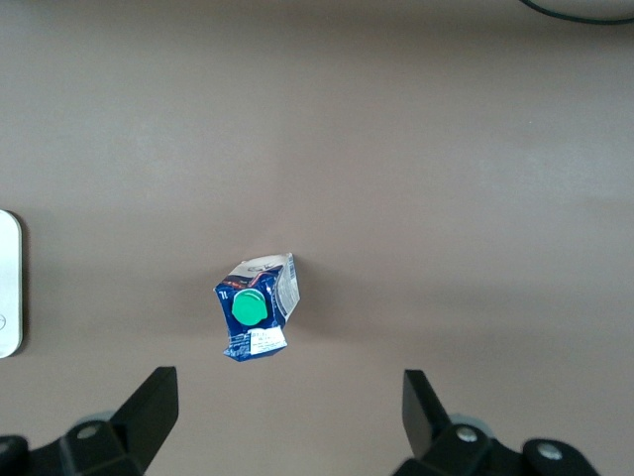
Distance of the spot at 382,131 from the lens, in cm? About 53.5 centimetres
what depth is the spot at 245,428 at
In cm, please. About 57.6 centimetres
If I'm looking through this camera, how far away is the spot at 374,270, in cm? About 55.2 centimetres
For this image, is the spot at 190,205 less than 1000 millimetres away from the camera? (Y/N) Y
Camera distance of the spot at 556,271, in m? About 0.549 metres
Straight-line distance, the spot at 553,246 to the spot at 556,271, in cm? About 3.6 centimetres
